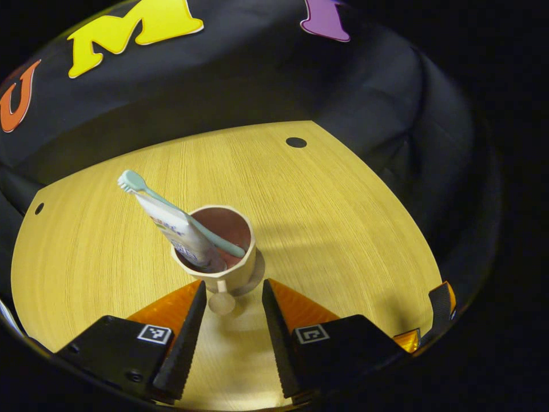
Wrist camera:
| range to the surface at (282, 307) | 93 mm |
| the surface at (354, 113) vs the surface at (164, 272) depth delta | 175 mm |
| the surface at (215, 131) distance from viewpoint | 448 mm |
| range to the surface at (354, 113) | 387 mm |
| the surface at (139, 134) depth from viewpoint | 349 mm |
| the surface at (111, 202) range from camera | 283 mm |
